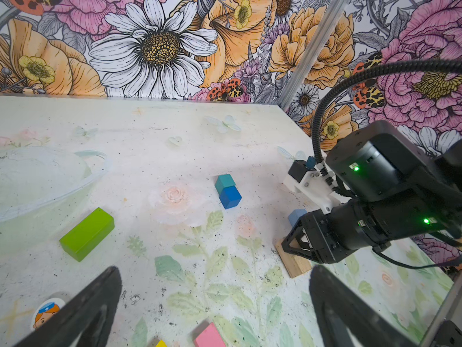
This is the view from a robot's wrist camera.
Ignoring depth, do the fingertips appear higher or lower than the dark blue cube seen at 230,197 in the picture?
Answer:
lower
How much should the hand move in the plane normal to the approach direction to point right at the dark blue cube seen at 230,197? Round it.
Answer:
right by 0.03 metres, down by 0.14 metres
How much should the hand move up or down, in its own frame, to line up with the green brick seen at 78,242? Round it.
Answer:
down by 0.11 metres
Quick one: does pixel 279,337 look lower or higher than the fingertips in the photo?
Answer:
lower
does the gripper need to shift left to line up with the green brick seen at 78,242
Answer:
yes
